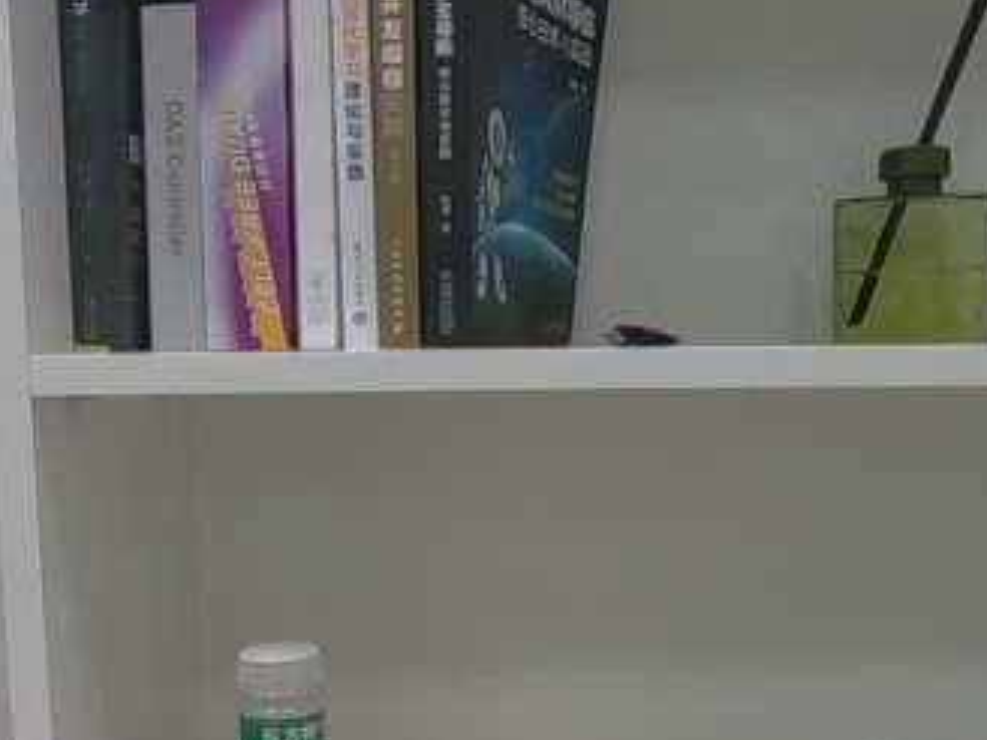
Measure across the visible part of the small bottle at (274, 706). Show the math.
True span: about 3.8 cm
Edges: (242, 708), (323, 705)
Span in pixels = sqrt((323 - 242)^2 + (708 - 705)^2) = 81 px
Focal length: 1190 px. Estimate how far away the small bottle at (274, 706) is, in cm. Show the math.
Depth = focal length * true span / span in pixels = 1190 * 3.8 / 81 = 55.8 cm
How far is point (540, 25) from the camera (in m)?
0.639
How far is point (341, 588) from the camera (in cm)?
77.3
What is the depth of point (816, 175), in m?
0.743
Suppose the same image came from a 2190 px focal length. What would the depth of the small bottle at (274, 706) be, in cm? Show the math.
Depth = focal length * true span / span in pixels = 2190 * 3.8 / 81 = 102.7 cm
